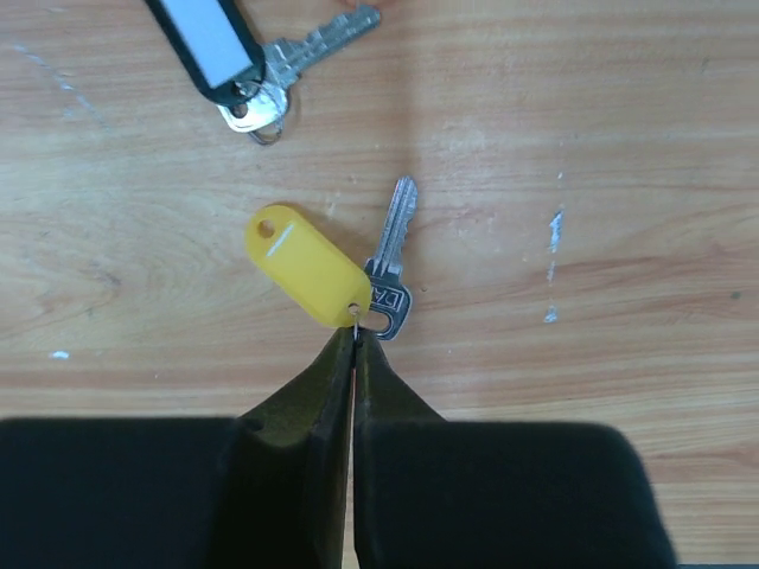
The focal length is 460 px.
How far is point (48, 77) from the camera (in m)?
0.137
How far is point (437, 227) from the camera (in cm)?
15.4
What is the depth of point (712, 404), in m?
0.184
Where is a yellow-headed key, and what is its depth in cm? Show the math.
Location: (286, 245)
Endpoints: (253, 216), (361, 316)
Size in pixels = sqrt((361 - 253)^2 + (316 - 216)^2) = 147 px
Physical size ≈ 4.8 cm
Distance from the camera = focal length * physical size / size in pixels = 460 * 4.8 / 147 = 15.0 cm
